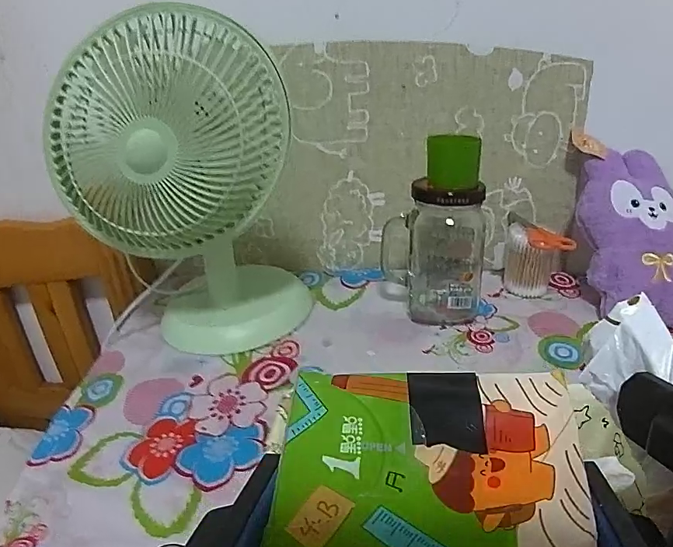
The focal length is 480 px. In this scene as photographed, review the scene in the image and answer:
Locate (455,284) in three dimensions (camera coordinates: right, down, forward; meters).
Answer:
(0.115, 0.010, 0.454)

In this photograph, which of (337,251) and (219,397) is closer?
(219,397)

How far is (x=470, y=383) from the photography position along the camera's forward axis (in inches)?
4.45

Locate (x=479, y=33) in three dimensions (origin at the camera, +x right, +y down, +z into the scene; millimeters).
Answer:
(150, -281, 485)

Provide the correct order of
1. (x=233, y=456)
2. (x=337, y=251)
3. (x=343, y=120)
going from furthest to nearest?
(x=337, y=251) → (x=343, y=120) → (x=233, y=456)

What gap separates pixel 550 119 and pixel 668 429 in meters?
0.52

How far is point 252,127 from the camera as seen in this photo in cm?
35.0

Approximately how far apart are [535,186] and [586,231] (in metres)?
0.09

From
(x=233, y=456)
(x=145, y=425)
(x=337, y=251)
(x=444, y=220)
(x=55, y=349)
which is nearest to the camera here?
(x=233, y=456)

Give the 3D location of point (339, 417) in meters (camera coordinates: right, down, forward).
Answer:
(0.000, 0.033, 0.108)

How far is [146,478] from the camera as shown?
31.5 cm

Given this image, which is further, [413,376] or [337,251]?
[337,251]

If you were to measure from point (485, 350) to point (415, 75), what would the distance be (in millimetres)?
319

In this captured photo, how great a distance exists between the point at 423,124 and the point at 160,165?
31.8 cm

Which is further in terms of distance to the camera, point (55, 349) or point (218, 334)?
point (55, 349)

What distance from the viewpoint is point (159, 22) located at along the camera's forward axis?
12.08 inches

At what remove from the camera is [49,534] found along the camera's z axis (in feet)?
0.87

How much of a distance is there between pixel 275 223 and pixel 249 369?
226 millimetres

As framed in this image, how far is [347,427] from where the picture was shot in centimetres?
10.6

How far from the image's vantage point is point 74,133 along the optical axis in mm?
340

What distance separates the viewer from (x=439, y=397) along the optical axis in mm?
111

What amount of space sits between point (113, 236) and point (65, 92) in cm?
13.3

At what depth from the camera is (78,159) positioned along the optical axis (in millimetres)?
352
